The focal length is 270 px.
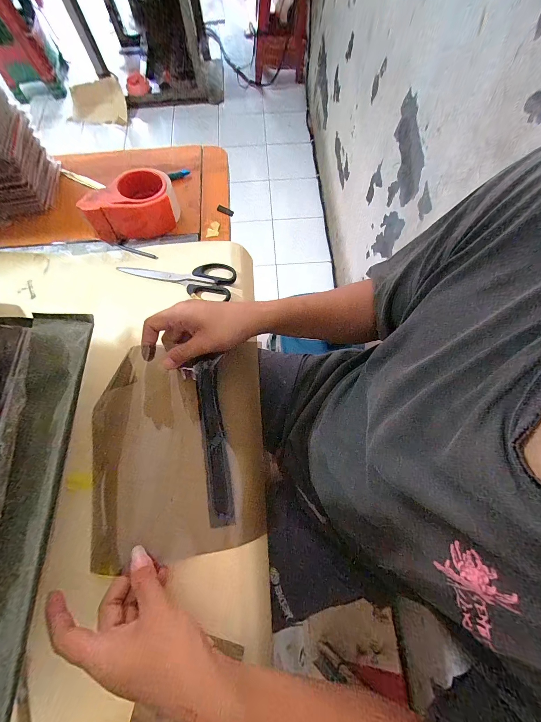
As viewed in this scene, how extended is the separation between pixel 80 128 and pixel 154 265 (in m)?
2.463

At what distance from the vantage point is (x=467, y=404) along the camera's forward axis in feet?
0.647

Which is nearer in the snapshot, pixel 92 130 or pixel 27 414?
pixel 27 414

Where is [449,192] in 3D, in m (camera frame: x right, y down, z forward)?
(0.345, -0.326, 0.520)

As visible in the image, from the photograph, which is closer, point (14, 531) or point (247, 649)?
point (14, 531)

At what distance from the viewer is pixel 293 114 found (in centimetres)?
165.9

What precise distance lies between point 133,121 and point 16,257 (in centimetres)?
240.9

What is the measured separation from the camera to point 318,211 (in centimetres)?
160.1

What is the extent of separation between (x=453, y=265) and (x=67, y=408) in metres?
0.396

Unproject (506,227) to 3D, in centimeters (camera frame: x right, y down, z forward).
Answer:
(16.9, -9.5, 19.3)

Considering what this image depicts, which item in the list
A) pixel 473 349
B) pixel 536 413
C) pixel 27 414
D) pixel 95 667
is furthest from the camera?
pixel 27 414

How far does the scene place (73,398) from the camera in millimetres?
285

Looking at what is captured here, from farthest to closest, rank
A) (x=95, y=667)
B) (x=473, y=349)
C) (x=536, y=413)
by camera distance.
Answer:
1. (x=95, y=667)
2. (x=473, y=349)
3. (x=536, y=413)

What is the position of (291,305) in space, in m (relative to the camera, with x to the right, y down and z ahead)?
(0.030, -0.077, 0.371)

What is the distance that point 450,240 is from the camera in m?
0.248

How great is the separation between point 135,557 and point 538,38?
787 mm

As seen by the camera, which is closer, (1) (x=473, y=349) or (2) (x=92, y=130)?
(1) (x=473, y=349)

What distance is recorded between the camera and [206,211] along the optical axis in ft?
1.578

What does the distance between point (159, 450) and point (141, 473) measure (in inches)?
1.34

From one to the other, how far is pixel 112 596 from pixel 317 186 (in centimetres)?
196.4

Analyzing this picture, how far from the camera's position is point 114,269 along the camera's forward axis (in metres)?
0.448

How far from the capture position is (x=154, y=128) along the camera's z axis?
2116 millimetres

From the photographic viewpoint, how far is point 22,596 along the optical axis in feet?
0.741
